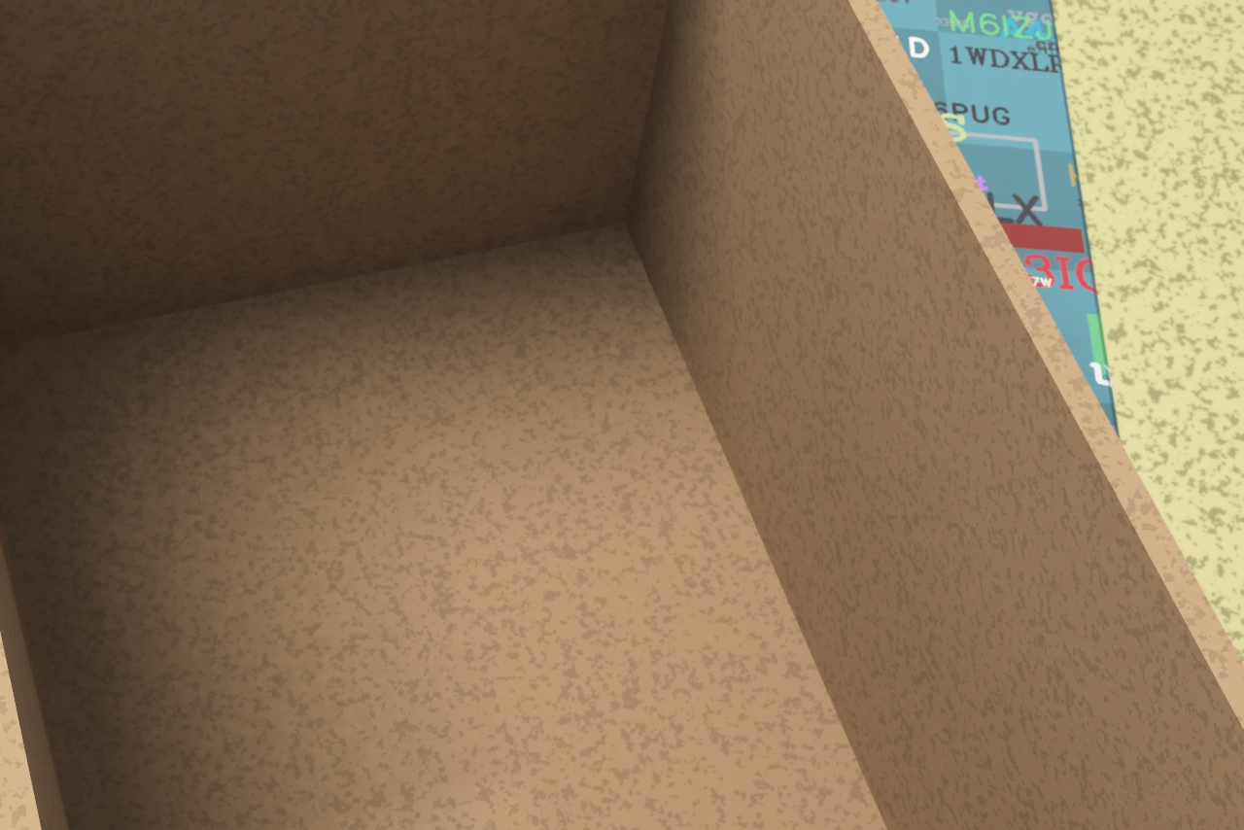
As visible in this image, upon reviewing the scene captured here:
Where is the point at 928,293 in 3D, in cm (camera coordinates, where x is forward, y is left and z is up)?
(40.6, -6.2, 2.5)

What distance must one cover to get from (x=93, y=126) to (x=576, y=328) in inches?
5.87

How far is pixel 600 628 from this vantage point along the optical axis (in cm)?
51.3

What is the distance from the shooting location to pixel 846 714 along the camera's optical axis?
0.502 m

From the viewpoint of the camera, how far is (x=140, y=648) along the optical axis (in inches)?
19.45

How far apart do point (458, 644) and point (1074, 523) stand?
0.621 ft

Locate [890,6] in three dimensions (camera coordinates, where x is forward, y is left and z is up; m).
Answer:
(0.655, -0.088, 0.134)

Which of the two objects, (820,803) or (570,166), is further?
(570,166)

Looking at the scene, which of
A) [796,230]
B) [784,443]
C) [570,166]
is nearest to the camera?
[796,230]

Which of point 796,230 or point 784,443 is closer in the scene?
point 796,230

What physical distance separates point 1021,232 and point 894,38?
21.3 centimetres

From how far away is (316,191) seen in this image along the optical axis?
1.730 ft

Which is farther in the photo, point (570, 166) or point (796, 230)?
point (570, 166)

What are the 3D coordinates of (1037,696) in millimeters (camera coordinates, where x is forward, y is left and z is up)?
(398, -83, -56)

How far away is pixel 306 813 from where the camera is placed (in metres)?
0.476

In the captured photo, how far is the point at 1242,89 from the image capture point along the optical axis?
1578mm

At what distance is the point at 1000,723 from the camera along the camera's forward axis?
417mm

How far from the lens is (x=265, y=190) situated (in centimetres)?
52.0

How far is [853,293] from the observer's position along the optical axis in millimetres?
441

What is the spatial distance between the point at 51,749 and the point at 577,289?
7.84 inches

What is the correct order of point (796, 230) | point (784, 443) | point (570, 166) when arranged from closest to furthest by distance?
point (796, 230) → point (784, 443) → point (570, 166)

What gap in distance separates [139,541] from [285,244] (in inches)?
3.56

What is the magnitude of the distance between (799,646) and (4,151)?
0.233m
